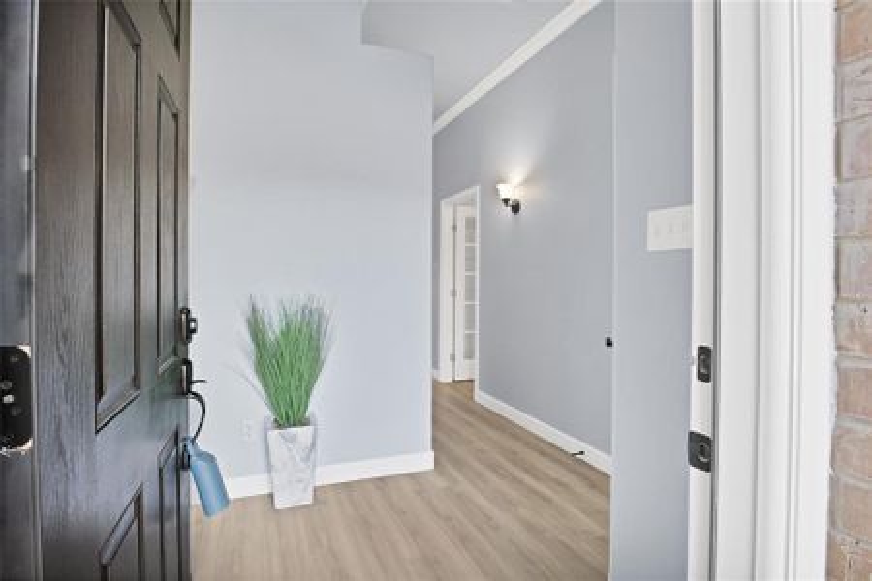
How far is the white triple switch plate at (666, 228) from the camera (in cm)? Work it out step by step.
Endpoints: (646, 228), (692, 228)
Physical size ≈ 12.2 cm
Size in pixels = 692 − 646 = 46 px
Focal length ≈ 510 px
Distance = focal length × physical size ÷ size in pixels = 510 × 12.2 ÷ 46 = 135.3 cm
